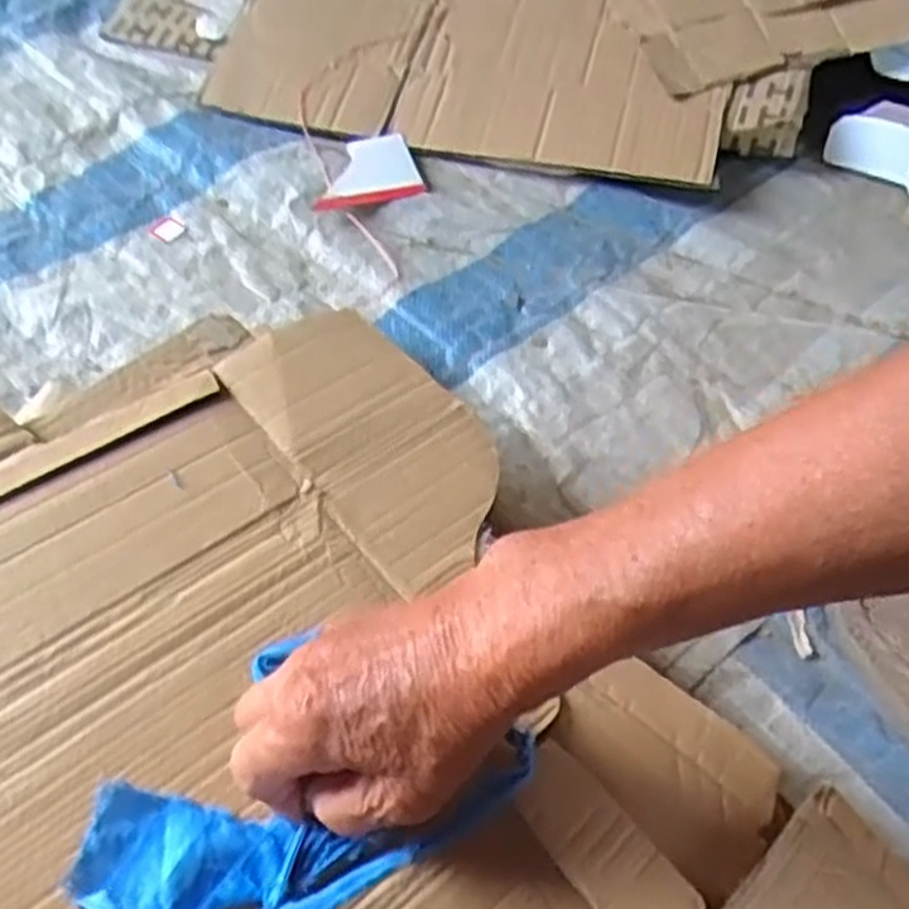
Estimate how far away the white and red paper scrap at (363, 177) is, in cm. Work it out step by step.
Edge pixels: (313, 206), (426, 185)
True span ≈ 10.3 cm
Apparent span = √((426 - 313)² + (206 - 185)²) = 115 px
Focal length ≈ 920 px
Depth = focal length × true span / apparent span = 920 × 10.3 / 115 = 82.4 cm
